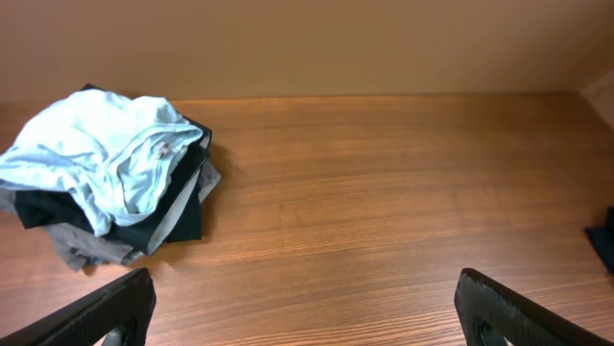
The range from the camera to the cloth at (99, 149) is 42.2 cm.
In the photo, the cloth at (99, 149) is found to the left of the gripper.
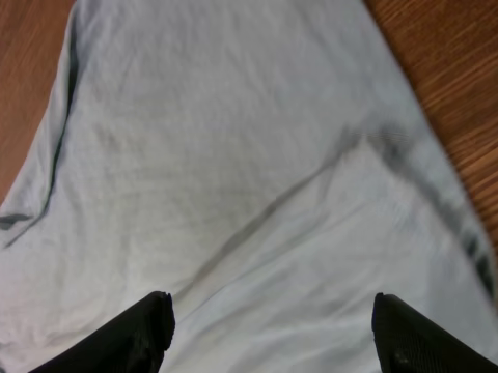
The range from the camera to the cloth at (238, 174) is 21.0 cm.
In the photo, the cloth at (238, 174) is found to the left of the gripper.
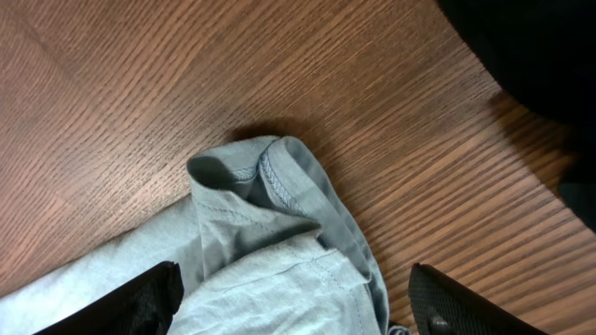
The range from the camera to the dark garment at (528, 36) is 12.6 cm.
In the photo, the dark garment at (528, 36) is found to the right of the gripper.
